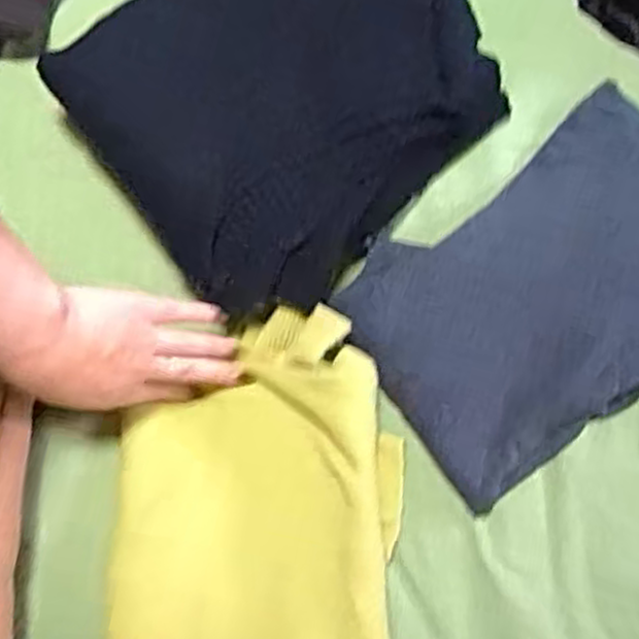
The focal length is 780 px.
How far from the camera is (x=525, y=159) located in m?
0.570

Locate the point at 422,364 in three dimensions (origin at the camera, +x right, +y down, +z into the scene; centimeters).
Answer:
(7.0, 3.0, 53.0)

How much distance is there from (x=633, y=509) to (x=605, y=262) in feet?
0.536

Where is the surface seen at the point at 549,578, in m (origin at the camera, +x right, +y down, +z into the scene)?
(0.149, 0.166, 0.508)

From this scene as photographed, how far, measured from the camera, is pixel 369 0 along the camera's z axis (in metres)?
0.513

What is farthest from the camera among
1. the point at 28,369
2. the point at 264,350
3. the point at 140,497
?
the point at 264,350

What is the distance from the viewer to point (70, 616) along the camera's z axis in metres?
0.536

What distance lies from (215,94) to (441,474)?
12.00 inches

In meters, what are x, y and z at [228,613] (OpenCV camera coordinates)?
(-0.053, 0.172, 0.478)

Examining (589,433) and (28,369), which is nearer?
(28,369)

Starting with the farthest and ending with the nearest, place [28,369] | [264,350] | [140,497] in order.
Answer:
[264,350] → [140,497] → [28,369]

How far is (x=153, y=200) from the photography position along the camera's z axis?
1.789ft

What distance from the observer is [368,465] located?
494 millimetres

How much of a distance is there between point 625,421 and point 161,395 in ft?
1.030

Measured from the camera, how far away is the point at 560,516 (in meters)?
0.515

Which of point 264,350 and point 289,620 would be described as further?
point 264,350

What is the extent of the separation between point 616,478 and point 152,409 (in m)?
0.314

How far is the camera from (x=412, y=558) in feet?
1.699

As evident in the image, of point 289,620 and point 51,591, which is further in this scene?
point 51,591

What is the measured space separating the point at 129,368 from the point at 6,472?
0.313ft

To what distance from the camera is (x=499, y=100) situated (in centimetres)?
57.6

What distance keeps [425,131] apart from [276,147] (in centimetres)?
10.2

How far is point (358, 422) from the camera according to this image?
495 mm
